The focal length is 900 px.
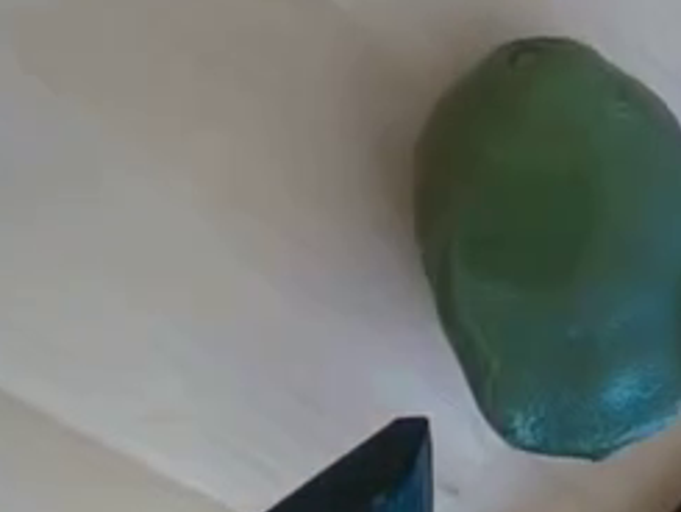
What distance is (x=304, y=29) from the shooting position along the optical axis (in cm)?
16.0

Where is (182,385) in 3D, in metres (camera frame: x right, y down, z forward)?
(-0.029, 0.025, 0.179)

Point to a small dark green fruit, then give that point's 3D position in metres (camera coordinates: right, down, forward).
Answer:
(571, 243), at (0.035, -0.002, 0.133)

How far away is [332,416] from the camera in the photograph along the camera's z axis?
0.611ft

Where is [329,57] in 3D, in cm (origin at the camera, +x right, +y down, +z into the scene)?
(-0.1, -3.4, 16.2)

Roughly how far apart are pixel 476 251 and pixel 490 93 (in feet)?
0.081

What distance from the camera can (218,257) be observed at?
171 mm

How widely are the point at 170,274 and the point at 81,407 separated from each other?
0.103ft

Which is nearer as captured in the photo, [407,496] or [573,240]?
[407,496]

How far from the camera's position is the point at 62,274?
0.553 ft

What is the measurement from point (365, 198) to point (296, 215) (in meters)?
0.013

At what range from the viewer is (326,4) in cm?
15.8

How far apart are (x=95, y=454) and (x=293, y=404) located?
0.038m

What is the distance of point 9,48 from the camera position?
0.155 meters

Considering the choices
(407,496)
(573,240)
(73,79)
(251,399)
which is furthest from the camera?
(251,399)

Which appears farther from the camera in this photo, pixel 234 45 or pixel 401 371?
pixel 401 371

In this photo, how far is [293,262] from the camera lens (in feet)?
0.569

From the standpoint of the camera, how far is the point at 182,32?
6.20 inches
